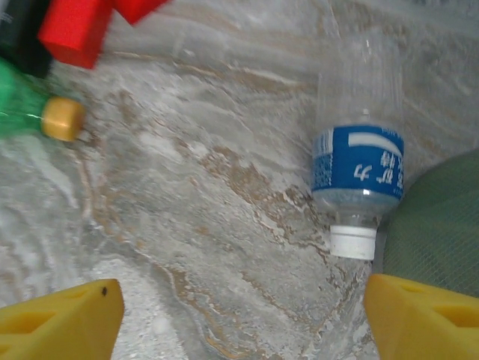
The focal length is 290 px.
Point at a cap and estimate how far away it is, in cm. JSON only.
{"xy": [352, 241], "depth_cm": 19.8}
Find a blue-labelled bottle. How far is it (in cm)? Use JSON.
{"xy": [358, 145], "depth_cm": 19.2}
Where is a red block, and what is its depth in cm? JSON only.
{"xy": [72, 33], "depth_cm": 21.4}
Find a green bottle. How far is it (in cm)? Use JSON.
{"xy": [28, 108], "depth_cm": 19.6}
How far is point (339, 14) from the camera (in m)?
0.284
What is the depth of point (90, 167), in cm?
22.7
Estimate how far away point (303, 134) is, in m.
0.255
